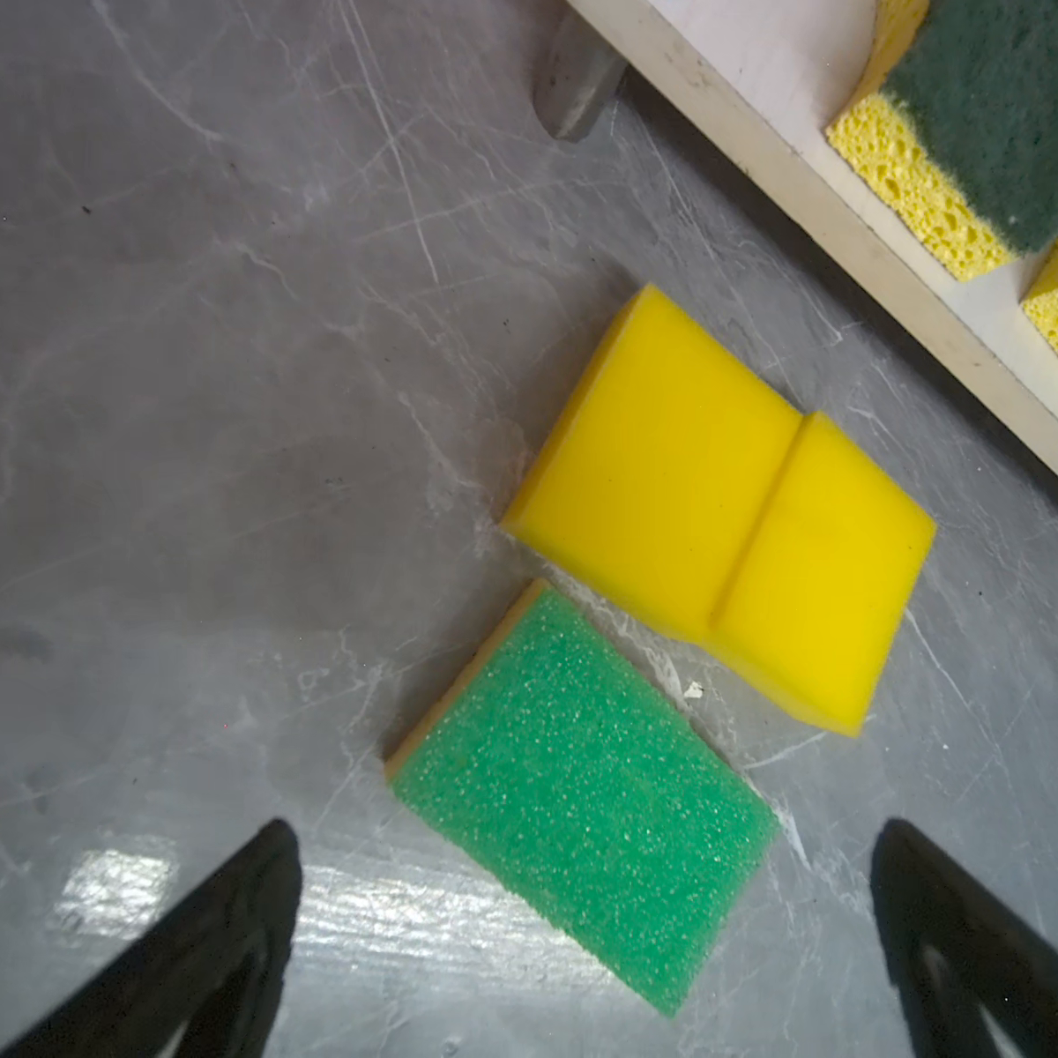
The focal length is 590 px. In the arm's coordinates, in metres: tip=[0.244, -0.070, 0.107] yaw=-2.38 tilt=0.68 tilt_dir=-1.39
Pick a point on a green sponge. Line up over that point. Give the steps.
Green sponge: pixel (580, 805)
Going straight down, the gripper lands at: (471, 739)
Offset right in the picture ≈ 0.032 m
Offset up in the picture ≈ -0.021 m
Picture right, in the arm's axes = (cos(yaw), sin(yaw)) = (cos(-2.38), sin(-2.38)) = (-0.724, -0.690)
Picture up, in the arm's axes = (-sin(yaw), cos(yaw)) = (0.690, -0.724)
Move = offset right * picture right + offset up * picture up = 0.032 * (-0.724, -0.690) + (-0.021) * (0.690, -0.724) = (-0.038, -0.007) m
Goal = tip + move = (0.244, -0.070) + (-0.038, -0.007) = (0.206, -0.077) m
Distance to move = sqrt((-0.038)^2 + (-0.007)^2) = 0.039 m
Lined up already (within 0.02 m)? 0.039 >= 0.02, so no
